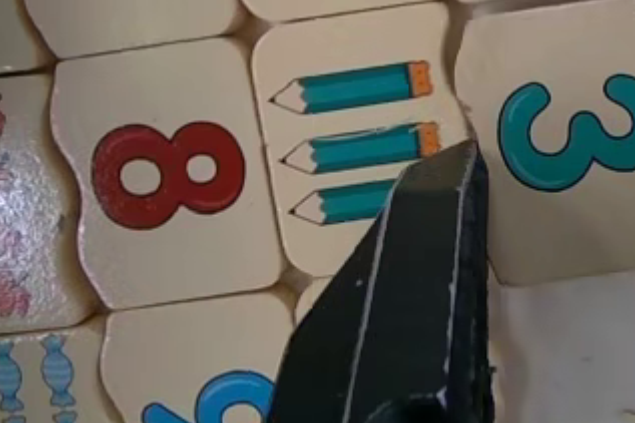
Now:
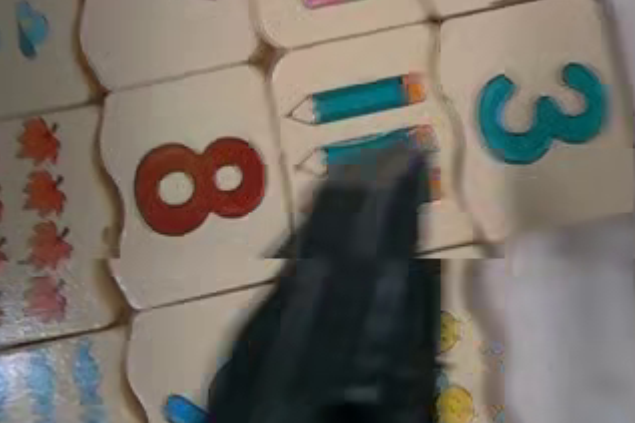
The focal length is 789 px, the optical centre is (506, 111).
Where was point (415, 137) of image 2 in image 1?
[419, 135]
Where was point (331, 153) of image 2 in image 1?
[320, 148]
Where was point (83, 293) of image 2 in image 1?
[47, 287]
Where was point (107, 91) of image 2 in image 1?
[57, 58]
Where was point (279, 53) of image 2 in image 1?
[263, 26]
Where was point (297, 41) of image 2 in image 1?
[285, 13]
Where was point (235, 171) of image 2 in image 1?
[209, 161]
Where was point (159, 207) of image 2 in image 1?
[121, 196]
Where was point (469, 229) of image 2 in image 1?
hidden
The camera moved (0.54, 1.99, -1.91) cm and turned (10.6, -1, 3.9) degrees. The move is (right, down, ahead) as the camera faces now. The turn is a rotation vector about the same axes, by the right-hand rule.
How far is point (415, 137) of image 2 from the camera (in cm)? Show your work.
Same point in image 1: (419, 135)
Lens distortion: small
Without the rotation = (419, 135) rotated by (-10.6, 1, -3.9) degrees = (438, 289)
Shift in y = 289 − 137 = 152 px
Pixels from centre = 289 − 111 = 178 px
Depth = (focal length × move down − pixels from centre × move ahead) ÷ shift = (789 × 1.99 − 178 × (-1.91)) ÷ 152 = (1570.11 − (-339.98)) ÷ 152 = 1910.09 ÷ 152 = 12.6 cm
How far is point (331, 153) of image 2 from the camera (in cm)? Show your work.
Same point in image 1: (320, 148)
Lens distortion: small
Without the rotation = (320, 148) rotated by (-10.6, 1, -3.9) degrees = (338, 309)
Shift in y = 309 − 153 = 156 px
Pixels from centre = 309 − 111 = 198 px
Depth = (focal length × move down − pixels from centre × move ahead) ÷ shift = (789 × 1.99 − 198 × (-1.91)) ÷ 156 = (1570.11 − (-378.18)) ÷ 156 = 1948.29 ÷ 156 = 12.5 cm
